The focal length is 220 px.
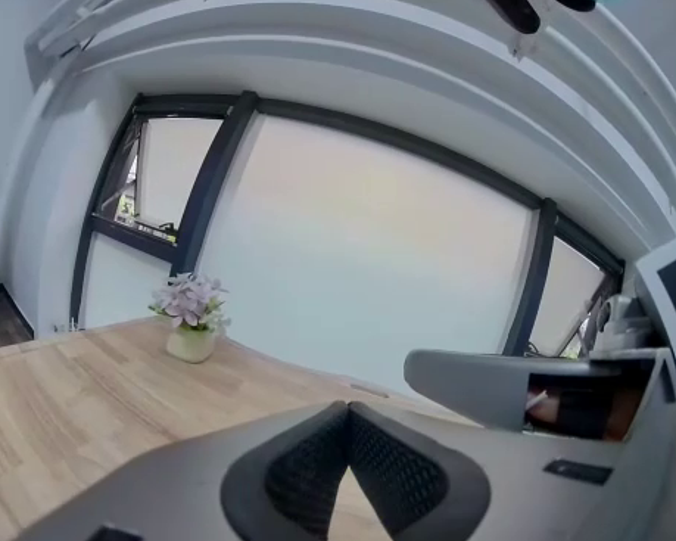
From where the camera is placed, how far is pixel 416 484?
5.3 centimetres

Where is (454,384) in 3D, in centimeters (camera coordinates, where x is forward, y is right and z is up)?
(14.0, 8.6, -8.3)

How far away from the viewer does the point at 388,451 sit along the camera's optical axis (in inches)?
2.71

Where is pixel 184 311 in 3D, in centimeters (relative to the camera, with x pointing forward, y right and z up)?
(39.6, -31.2, -8.0)

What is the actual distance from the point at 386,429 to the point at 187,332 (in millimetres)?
488

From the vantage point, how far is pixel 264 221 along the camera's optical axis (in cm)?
98.4

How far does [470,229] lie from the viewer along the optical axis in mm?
971

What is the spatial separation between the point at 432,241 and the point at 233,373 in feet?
3.045

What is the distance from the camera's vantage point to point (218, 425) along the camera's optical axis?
0.930 feet

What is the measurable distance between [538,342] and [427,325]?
0.931 meters

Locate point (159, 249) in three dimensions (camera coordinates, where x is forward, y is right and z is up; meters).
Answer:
(0.929, -0.876, 0.114)

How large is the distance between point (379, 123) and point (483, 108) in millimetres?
463

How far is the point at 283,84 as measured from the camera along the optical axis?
83.6 centimetres

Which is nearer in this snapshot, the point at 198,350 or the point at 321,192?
the point at 198,350

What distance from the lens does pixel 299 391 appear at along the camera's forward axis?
18.68 inches

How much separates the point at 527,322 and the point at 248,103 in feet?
5.675

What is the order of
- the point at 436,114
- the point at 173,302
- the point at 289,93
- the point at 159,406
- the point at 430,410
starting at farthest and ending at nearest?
1. the point at 289,93
2. the point at 436,114
3. the point at 430,410
4. the point at 173,302
5. the point at 159,406

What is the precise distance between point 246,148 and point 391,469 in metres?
1.261

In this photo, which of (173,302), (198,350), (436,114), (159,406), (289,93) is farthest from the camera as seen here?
(289,93)

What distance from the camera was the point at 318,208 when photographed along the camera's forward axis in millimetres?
983

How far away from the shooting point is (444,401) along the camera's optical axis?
0.459ft

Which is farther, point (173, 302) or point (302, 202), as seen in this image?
point (302, 202)

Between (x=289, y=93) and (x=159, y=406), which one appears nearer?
(x=159, y=406)
